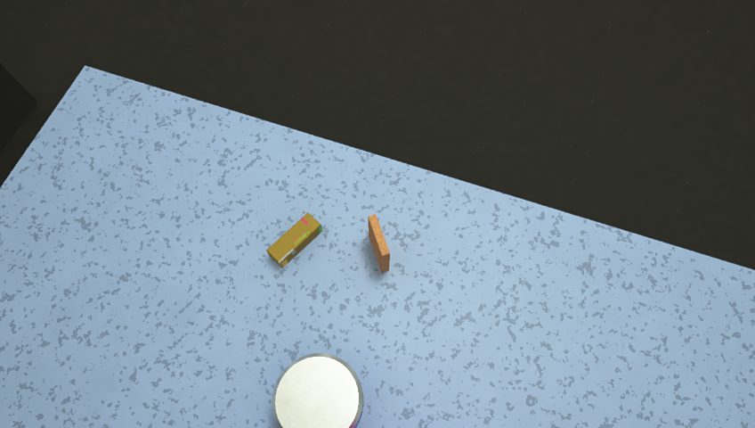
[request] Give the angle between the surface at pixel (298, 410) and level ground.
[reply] 0°
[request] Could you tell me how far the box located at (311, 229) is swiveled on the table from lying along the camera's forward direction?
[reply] 44°
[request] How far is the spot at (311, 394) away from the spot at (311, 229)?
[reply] 17.1 cm
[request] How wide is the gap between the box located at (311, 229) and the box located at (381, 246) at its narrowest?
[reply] 5.1 cm
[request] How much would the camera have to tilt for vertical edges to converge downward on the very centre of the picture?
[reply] 23°
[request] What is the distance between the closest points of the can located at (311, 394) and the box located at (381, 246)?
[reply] 10.2 cm
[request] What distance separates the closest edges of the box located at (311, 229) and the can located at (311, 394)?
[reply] 10.2 cm
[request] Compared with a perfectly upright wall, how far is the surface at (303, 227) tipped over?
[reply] 90°
